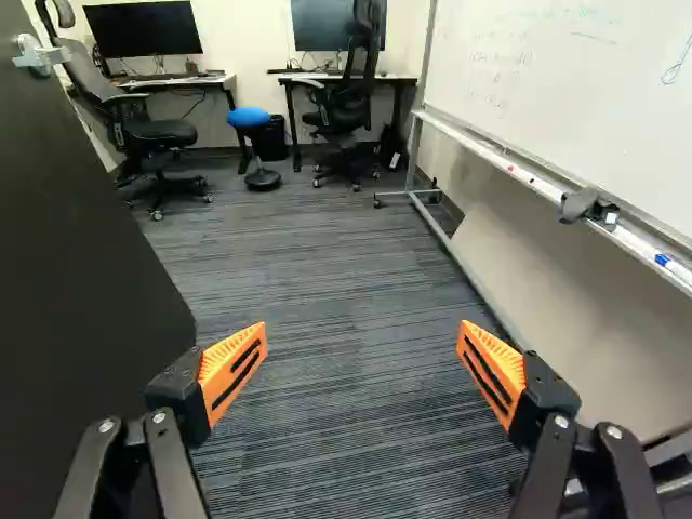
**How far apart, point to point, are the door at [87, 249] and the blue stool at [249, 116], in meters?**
Around 1.740 meters, point to point.

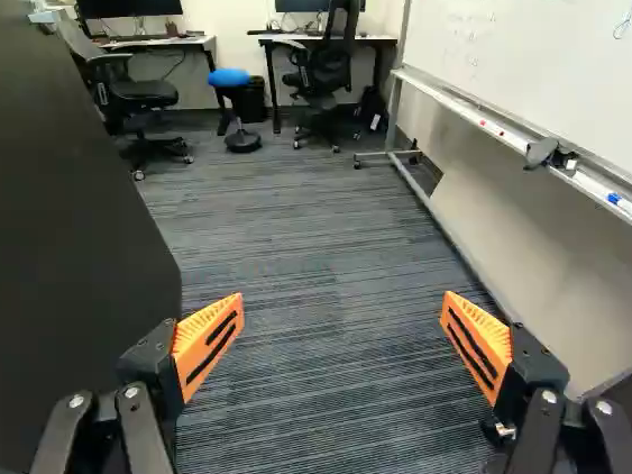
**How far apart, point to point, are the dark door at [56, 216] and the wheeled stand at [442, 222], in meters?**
Around 1.496 meters, point to point.

